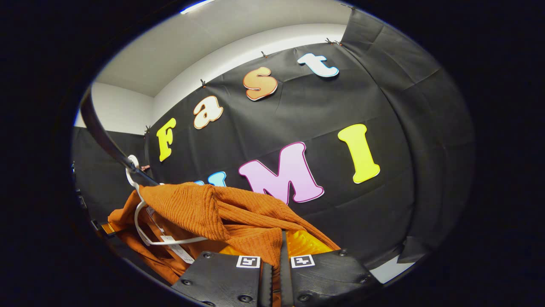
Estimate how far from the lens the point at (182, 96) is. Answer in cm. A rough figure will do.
roughly 128 cm
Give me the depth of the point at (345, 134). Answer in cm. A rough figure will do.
roughly 56 cm
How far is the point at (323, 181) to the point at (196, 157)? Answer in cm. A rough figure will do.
roughly 73 cm
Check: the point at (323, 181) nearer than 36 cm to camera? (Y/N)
N
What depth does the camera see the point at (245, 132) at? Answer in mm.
roughly 685 mm
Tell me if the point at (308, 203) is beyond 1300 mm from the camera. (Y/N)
N
